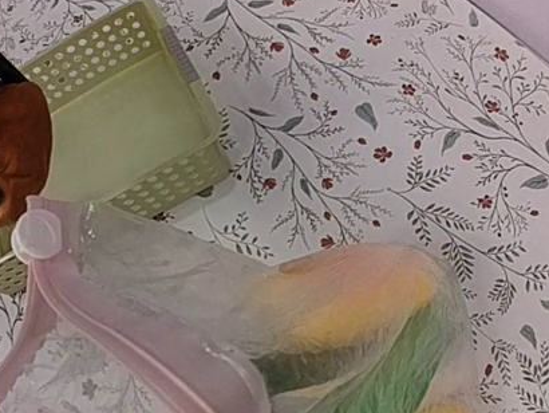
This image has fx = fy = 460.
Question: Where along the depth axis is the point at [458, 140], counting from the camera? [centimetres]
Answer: 41.8

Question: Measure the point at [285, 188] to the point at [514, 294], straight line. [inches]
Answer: 9.1

